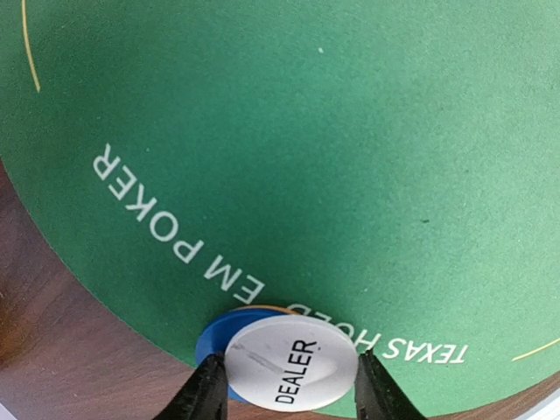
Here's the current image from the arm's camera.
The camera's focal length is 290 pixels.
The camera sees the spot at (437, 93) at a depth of 7.3 cm.
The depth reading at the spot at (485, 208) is 8.3 cm.
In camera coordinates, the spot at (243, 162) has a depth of 8.1 cm.
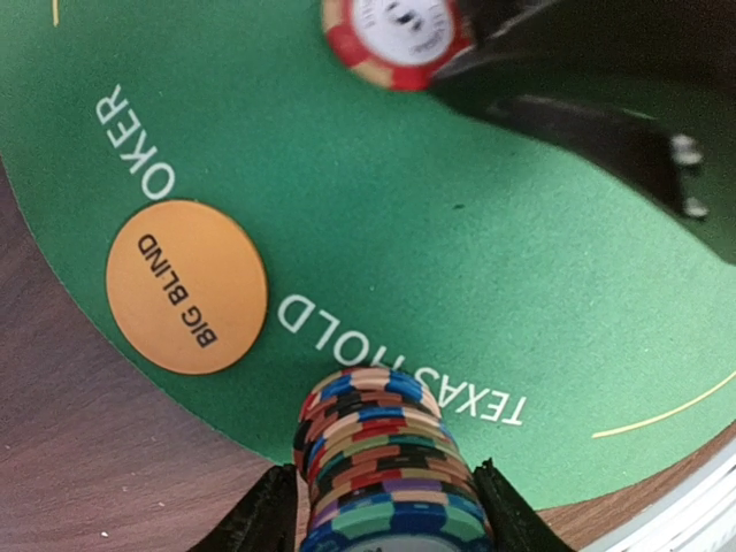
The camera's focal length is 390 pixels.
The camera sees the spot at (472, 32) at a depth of 8.1 cm.
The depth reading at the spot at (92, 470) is 11.3 cm.
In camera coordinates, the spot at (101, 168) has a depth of 8.8 cm.
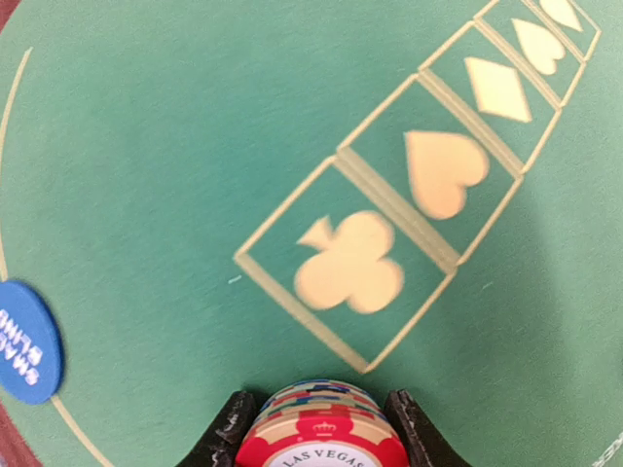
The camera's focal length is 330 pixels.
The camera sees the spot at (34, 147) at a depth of 9.4 cm.
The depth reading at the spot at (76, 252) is 9.3 cm.
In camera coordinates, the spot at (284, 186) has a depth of 9.9 cm.
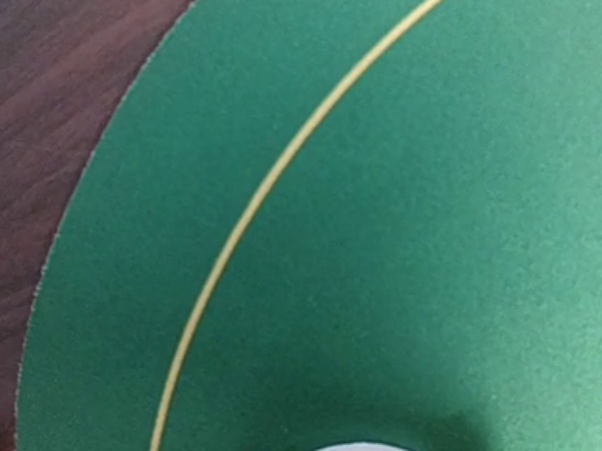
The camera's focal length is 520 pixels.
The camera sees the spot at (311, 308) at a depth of 10.0 cm.
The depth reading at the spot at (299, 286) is 10.0 cm.
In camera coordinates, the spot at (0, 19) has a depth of 11.0 cm.
